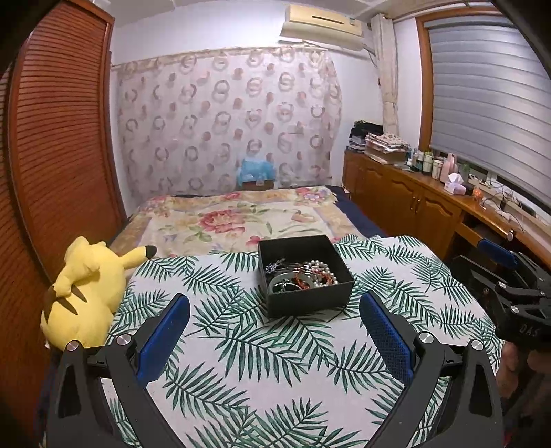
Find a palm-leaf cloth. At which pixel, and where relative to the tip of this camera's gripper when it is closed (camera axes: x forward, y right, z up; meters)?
(240,361), offset (0.106, -0.044, -0.129)

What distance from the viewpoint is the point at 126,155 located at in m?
1.705

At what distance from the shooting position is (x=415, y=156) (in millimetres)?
1521

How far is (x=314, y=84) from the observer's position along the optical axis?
1.729 meters

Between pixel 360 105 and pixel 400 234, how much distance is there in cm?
148.7

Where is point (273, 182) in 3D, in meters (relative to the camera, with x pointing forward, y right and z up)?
(2.074, -0.017, 0.518)

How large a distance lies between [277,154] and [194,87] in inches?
43.71

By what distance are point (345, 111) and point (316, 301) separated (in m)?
2.282

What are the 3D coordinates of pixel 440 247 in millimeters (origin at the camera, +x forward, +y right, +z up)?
(1075, 1082, -88)

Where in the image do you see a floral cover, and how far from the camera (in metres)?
[234,220], 1.175 metres

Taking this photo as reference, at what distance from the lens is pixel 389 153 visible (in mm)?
1518

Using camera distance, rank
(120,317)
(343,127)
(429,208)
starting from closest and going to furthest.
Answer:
(120,317) → (429,208) → (343,127)

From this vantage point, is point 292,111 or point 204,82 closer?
point 204,82

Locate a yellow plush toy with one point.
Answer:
(82, 293)

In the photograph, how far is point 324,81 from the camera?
172.1cm

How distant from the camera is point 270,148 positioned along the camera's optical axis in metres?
2.032

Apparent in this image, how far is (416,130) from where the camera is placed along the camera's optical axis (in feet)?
4.914

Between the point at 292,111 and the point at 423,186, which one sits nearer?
the point at 423,186

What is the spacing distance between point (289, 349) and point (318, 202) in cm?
123.2

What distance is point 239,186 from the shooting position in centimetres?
206.7

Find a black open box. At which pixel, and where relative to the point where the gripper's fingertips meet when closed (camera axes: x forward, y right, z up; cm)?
[310, 302], offset (15.9, 5.0, -6.2)
